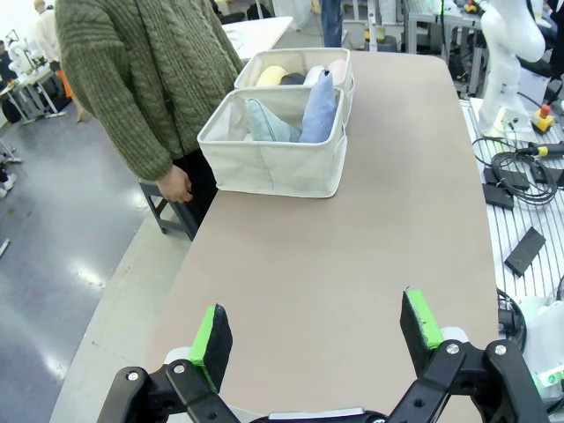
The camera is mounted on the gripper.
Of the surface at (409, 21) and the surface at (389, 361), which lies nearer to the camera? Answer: the surface at (389, 361)
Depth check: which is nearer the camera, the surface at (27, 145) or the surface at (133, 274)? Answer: the surface at (133, 274)
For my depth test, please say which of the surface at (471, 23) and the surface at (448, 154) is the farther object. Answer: the surface at (471, 23)
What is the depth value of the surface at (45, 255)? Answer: 1.93 m
